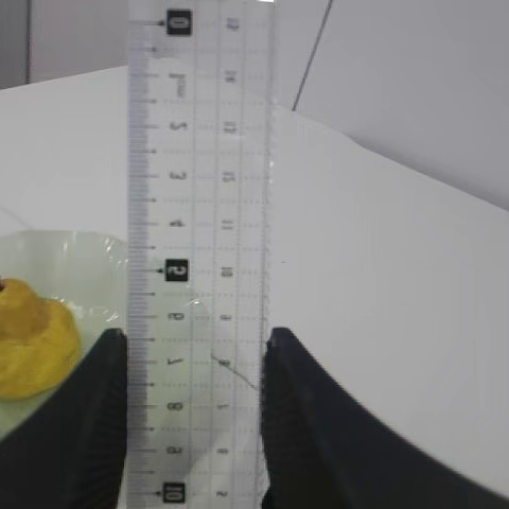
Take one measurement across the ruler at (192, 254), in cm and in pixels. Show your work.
Actual size ≈ 3.0 cm
Endpoints: (129, 254), (267, 254)
Apparent size = 267 - 129 = 138 px
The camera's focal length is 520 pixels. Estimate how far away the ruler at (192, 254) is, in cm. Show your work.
Distance = focal length * actual size / apparent size = 520 * 3.0 / 138 = 11.3 cm
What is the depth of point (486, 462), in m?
0.41
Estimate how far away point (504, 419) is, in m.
0.45
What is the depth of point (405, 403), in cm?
44.2
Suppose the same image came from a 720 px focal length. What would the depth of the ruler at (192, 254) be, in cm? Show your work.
Distance = focal length * actual size / apparent size = 720 * 3.0 / 138 = 15.7 cm
